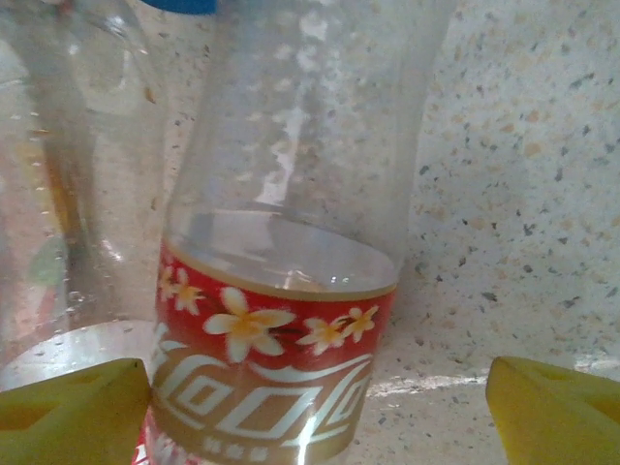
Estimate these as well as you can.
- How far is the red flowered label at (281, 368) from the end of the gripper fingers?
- About 1.6 cm
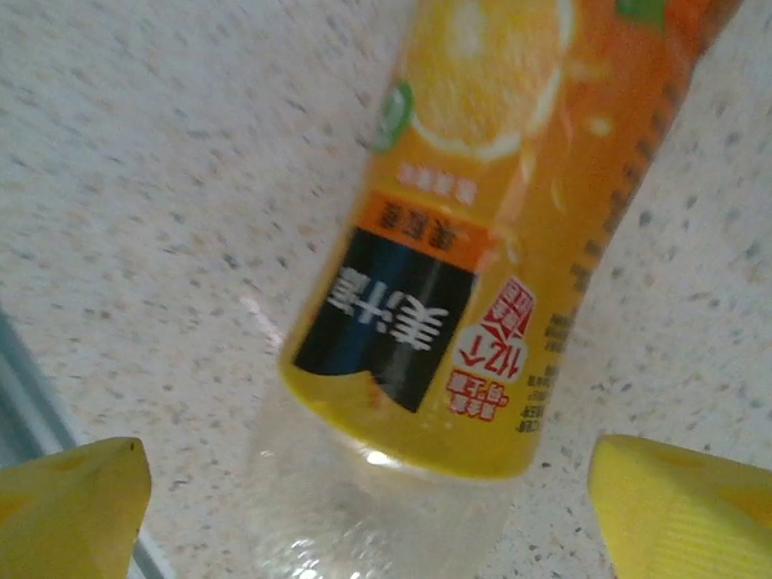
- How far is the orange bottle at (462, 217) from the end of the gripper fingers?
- About 4.8 cm
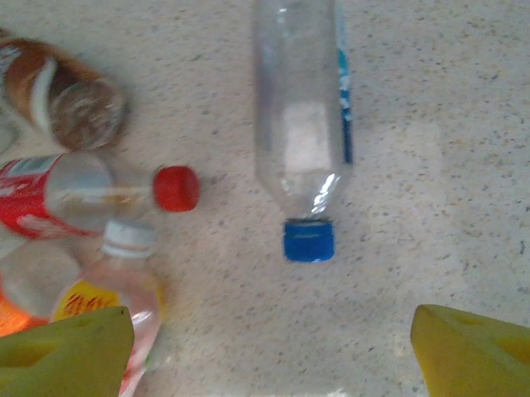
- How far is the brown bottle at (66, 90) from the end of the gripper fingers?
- About 19.5 cm
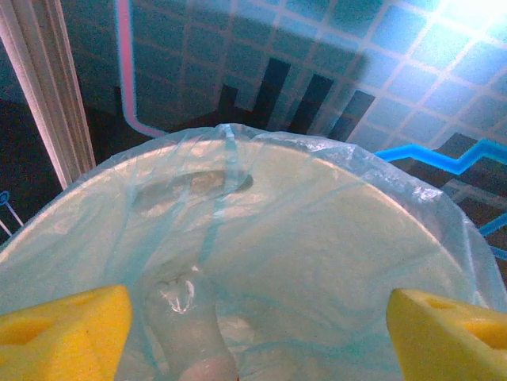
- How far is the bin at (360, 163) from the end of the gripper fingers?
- About 14.6 cm
